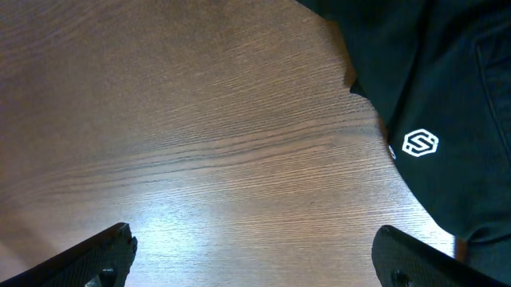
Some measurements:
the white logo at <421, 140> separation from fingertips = 16 cm
